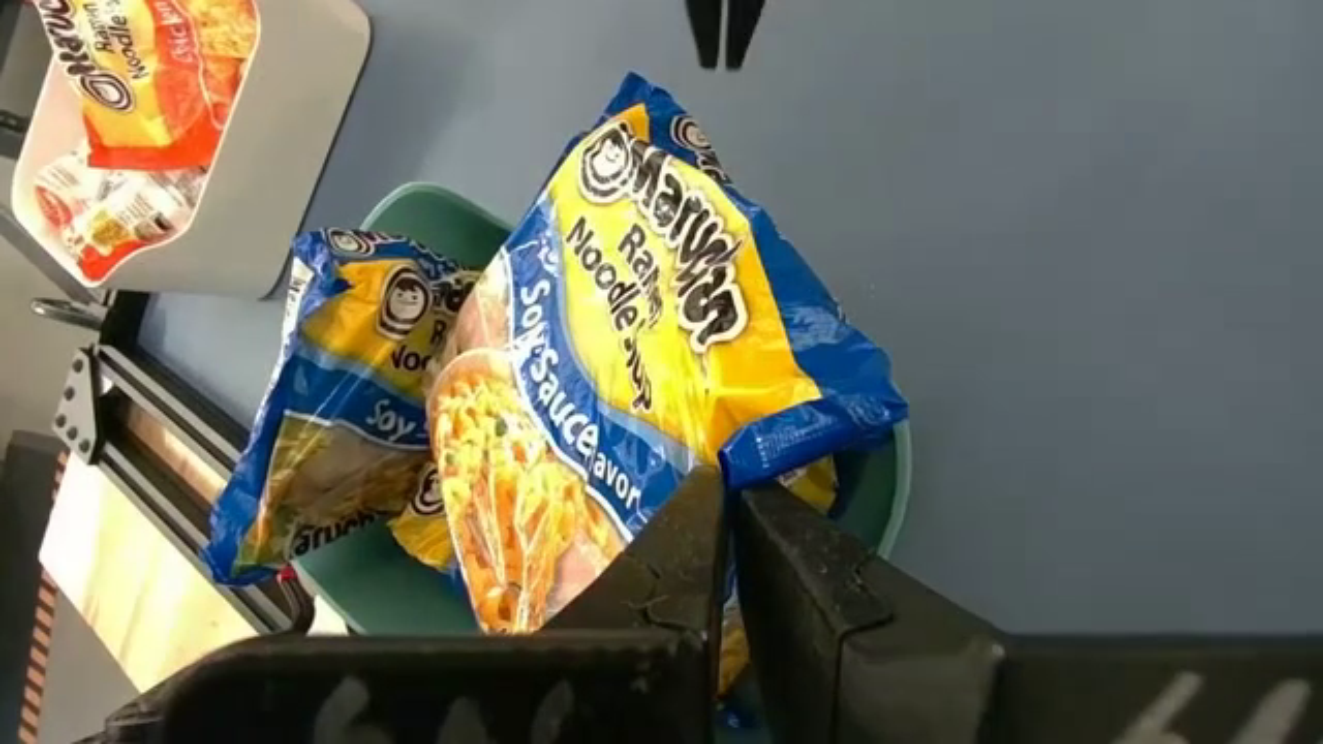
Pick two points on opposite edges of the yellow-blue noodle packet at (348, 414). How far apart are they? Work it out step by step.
True span: about 10.4 cm
Opposite edges: (307, 551), (401, 238)
Span in pixels = sqrt((401 - 307)^2 + (551 - 238)^2) = 327 px
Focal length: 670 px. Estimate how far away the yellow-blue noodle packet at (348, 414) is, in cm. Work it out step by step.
Depth = focal length * true span / span in pixels = 670 * 10.4 / 327 = 21.3 cm
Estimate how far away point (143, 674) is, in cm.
40.1
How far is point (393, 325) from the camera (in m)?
0.192
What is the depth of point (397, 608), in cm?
23.1
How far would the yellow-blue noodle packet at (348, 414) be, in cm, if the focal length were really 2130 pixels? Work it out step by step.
Depth = focal length * true span / span in pixels = 2130 * 10.4 / 327 = 67.7 cm
